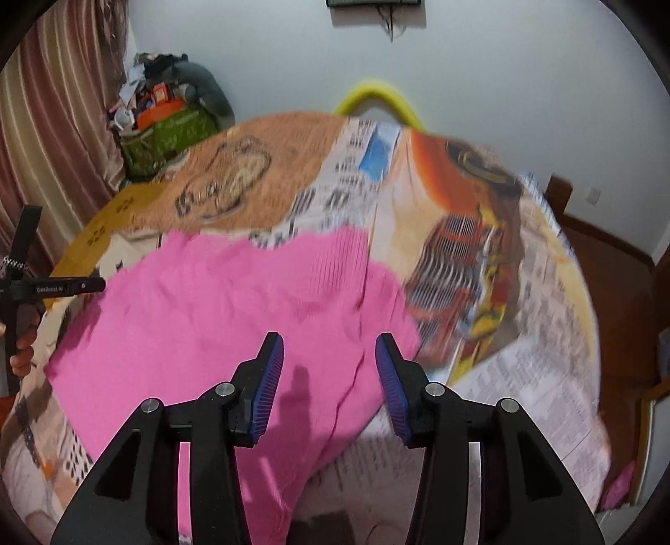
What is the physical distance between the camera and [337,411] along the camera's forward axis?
0.432 feet

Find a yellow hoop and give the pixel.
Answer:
[379, 93]

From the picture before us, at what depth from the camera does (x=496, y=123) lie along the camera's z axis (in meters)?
0.833

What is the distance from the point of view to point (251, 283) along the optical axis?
220mm

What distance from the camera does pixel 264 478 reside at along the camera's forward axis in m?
0.099

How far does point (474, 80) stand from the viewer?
72.9 centimetres

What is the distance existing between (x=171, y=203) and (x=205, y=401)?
507 mm

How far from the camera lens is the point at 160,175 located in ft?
2.436

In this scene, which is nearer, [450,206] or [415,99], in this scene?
[450,206]

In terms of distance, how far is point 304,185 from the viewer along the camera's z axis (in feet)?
1.224

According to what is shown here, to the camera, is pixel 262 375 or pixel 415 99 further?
pixel 415 99

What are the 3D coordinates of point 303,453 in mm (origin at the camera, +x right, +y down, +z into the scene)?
(-12, 91, 112)

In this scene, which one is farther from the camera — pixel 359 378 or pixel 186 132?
pixel 186 132

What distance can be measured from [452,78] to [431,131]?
0.298 m

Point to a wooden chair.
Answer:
[638, 454]

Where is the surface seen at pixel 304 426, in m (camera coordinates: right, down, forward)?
(-0.013, 0.080, 0.123)

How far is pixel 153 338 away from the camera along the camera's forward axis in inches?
7.02

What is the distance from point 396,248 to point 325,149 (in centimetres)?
32.1

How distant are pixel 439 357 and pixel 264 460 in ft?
0.393
